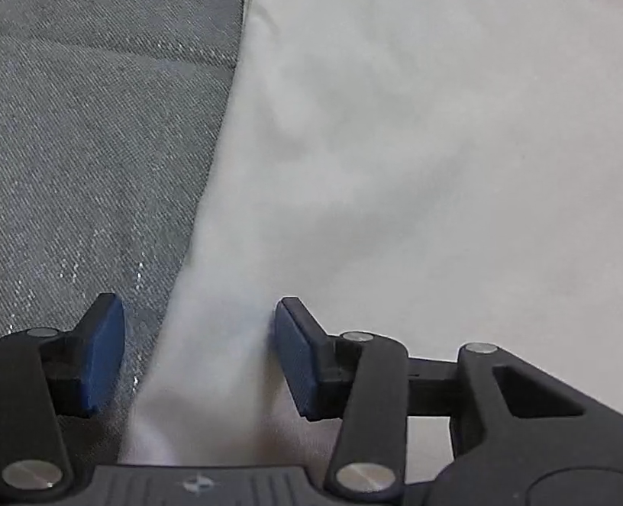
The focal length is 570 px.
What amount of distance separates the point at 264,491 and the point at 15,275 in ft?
0.42

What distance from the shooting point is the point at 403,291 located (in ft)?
0.63

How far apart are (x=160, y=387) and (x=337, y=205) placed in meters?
0.08

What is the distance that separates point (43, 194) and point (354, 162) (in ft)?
0.35

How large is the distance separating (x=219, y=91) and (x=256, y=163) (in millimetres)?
34

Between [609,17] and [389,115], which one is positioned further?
[609,17]

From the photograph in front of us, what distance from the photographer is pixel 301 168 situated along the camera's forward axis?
192mm

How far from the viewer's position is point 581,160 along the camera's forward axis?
0.755 feet

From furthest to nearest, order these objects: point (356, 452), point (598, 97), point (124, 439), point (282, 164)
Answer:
point (598, 97) → point (282, 164) → point (124, 439) → point (356, 452)

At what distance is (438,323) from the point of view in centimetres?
19.1

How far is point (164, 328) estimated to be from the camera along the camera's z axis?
165mm

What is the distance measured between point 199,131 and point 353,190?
57 millimetres

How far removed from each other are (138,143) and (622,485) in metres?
0.17

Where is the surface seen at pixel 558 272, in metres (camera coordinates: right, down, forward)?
(0.098, 0.010, 0.210)

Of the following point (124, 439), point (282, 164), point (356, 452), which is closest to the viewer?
point (356, 452)

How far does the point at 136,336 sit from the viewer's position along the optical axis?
16.4 cm

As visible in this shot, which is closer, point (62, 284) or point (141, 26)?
point (62, 284)

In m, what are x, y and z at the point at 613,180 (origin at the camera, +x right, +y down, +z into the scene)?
(0.139, -0.028, 0.233)

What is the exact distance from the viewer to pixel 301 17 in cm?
21.4

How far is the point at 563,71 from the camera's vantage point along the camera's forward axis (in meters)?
0.24

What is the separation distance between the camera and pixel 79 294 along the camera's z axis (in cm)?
16.3

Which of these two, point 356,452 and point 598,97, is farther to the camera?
point 598,97

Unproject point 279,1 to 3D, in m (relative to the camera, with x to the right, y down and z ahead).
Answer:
(-0.011, -0.100, 0.213)
